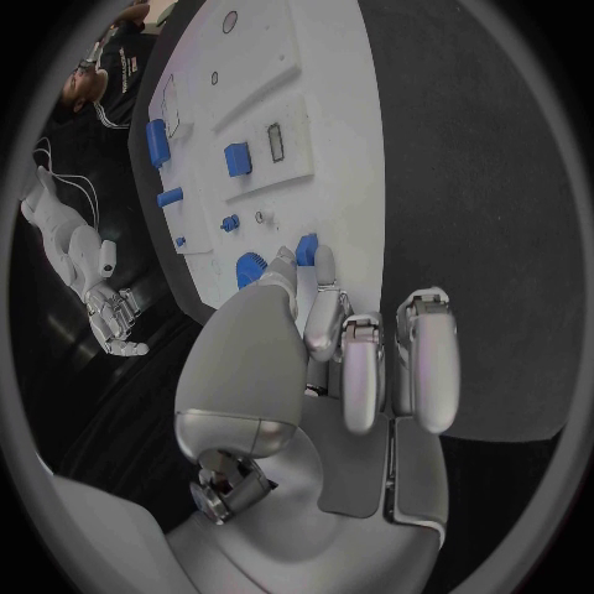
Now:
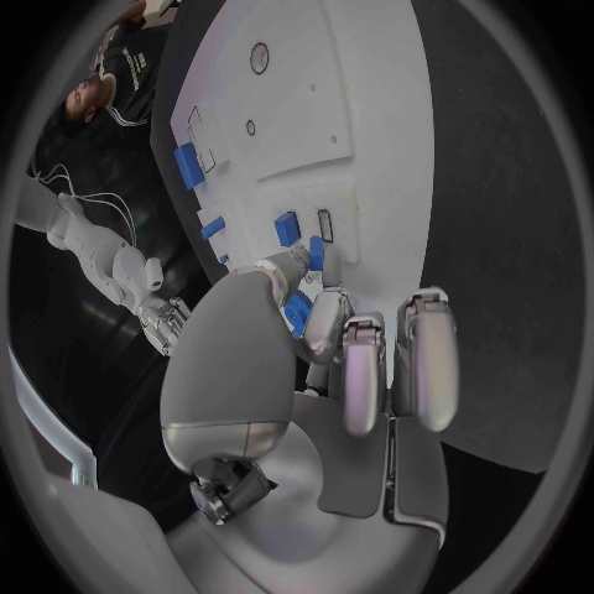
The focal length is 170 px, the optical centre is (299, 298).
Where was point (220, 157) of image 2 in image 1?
[185, 117]
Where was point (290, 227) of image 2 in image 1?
[240, 154]
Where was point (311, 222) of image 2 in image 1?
[261, 144]
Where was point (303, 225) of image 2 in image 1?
[254, 152]
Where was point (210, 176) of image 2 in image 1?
[176, 149]
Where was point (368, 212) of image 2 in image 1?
[317, 114]
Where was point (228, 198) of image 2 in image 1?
[188, 166]
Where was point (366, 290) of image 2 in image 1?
[326, 214]
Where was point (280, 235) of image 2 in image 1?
[229, 165]
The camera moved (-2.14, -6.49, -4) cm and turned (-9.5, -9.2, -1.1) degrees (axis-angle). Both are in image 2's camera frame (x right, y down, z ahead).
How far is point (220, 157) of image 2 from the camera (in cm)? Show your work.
In image 1: (185, 117)
Lens distortion: too large to triangulate
Depth by eye ≈ 16.0 cm
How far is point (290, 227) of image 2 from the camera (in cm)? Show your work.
In image 1: (240, 154)
Lens distortion: too large to triangulate
Depth by eye ≈ 14.4 cm
